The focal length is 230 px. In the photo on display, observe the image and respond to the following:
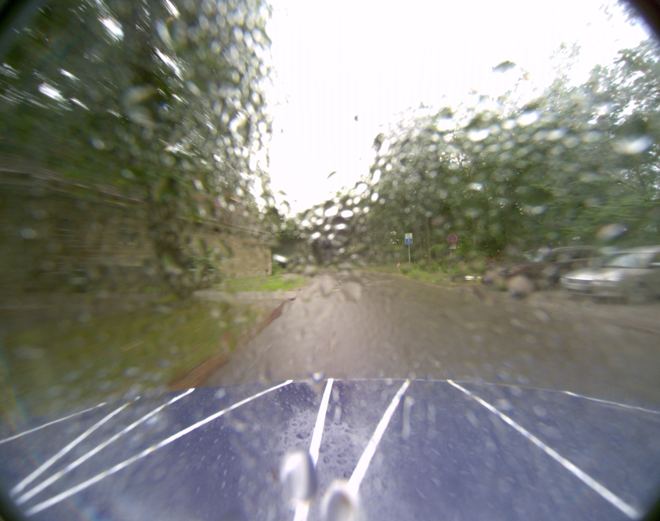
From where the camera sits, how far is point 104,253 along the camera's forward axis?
10617mm

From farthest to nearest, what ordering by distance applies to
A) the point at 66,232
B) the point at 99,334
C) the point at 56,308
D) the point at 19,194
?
the point at 66,232
the point at 19,194
the point at 56,308
the point at 99,334

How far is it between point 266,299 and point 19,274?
28.0 ft

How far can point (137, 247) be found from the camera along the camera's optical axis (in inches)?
475

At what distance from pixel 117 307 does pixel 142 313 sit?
2.20 meters

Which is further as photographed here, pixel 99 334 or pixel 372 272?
pixel 372 272

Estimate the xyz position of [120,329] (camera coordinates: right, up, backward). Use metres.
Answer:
(-4.44, -1.39, -4.88)

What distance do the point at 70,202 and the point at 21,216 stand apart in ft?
4.68

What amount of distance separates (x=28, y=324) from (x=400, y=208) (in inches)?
1030

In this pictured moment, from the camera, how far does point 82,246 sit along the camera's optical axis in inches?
386

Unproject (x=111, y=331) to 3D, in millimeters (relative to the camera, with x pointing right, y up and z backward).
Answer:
(-4477, -1391, -4724)

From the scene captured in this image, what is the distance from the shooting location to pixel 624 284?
6376 millimetres

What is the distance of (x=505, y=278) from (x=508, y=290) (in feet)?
1.56

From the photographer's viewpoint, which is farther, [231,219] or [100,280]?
[231,219]

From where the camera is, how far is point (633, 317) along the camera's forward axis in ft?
18.8

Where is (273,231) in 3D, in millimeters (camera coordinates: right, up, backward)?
(-15882, 8648, -64195)

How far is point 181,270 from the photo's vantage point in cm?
629

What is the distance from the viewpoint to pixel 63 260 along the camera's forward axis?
916cm

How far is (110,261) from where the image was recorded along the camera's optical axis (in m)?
10.9

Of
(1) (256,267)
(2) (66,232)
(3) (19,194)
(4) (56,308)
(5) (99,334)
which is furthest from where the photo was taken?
(1) (256,267)

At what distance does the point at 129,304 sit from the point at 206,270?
788 centimetres

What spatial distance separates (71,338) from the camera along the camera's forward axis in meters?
4.30

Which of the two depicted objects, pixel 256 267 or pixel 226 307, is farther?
pixel 256 267
